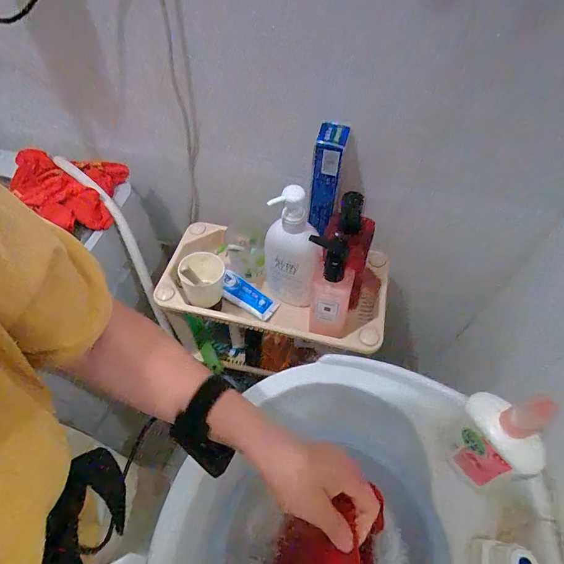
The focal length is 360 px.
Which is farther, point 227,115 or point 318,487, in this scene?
point 227,115

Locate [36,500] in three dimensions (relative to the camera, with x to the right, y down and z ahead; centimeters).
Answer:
(-16.7, 14.8, 24.6)

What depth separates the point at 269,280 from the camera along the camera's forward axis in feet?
2.126

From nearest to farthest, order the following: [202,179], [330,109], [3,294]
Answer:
[3,294] < [330,109] < [202,179]

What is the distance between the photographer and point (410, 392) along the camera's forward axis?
0.540 metres

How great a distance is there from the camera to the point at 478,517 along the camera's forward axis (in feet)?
1.511

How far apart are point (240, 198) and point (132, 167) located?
0.228 m

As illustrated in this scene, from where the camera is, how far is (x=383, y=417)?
54.7 centimetres

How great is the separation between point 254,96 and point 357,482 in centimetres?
48.4

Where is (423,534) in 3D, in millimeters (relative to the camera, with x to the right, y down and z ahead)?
(188, 334, 479)

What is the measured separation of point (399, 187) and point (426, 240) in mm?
128

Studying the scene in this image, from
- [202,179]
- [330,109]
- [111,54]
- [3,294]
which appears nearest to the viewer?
[3,294]

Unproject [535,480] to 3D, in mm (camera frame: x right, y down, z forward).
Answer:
(323, 252, 461)

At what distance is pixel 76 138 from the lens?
690 mm

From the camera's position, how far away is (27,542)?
0.243 m

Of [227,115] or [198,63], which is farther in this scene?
[227,115]

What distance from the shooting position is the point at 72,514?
30.7cm

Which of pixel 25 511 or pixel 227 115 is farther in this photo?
pixel 227 115

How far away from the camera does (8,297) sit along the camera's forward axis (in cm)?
23.3

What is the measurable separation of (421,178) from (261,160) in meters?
0.262

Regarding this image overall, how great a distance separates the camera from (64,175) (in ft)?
2.047

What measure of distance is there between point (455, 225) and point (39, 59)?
2.414 feet
